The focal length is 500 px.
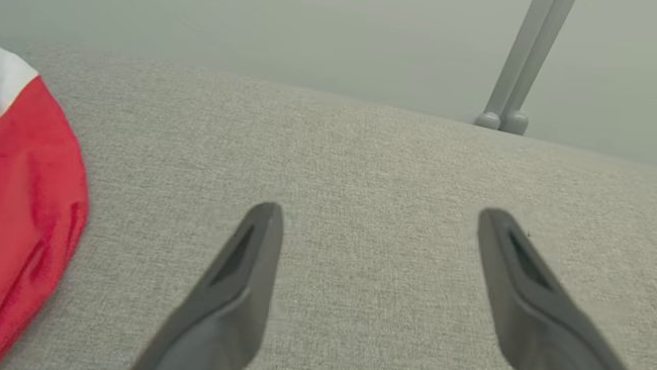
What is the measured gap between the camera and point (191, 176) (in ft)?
0.937

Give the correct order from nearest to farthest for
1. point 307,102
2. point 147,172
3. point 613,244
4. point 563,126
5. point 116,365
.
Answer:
point 116,365 < point 147,172 < point 613,244 < point 307,102 < point 563,126

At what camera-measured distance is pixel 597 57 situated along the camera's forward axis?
0.699 m

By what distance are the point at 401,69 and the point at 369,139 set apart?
0.374 meters

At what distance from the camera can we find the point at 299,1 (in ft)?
2.125

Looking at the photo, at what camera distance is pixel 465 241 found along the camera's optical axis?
285 mm

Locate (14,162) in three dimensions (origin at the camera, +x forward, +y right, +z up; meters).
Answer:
(0.252, -0.155, 0.011)

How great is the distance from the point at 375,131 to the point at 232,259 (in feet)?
0.967

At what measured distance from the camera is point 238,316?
0.256 ft

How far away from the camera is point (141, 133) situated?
1.012 feet

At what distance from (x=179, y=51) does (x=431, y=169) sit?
475mm

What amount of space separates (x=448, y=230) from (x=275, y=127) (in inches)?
5.49

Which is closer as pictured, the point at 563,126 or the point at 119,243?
the point at 119,243

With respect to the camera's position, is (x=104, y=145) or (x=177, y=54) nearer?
(x=104, y=145)

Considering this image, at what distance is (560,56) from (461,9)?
6.90 inches

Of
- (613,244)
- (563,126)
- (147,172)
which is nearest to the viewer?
(147,172)

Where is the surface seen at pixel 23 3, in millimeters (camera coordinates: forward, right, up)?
(650, -390, 233)

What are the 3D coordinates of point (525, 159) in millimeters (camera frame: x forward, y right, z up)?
(392, 161, 22)

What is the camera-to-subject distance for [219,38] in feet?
2.226

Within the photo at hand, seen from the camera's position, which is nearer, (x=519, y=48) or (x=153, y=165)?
(x=153, y=165)

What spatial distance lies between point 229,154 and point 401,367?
0.166 metres

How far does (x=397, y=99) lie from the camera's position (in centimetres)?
72.9

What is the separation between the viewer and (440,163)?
1.152ft
